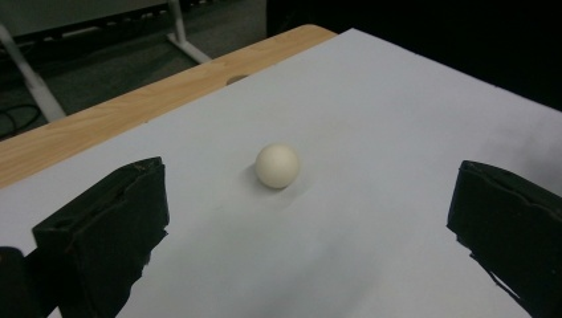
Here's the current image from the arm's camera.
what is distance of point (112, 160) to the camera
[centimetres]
Approximately 27.8 centimetres.
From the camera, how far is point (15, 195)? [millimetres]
Approximately 245 millimetres.
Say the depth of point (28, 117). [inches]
Approximately 49.6 inches.
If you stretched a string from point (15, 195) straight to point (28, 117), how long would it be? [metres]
Approximately 1.364 metres.
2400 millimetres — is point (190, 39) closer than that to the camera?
Yes.
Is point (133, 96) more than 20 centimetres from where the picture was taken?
Yes.
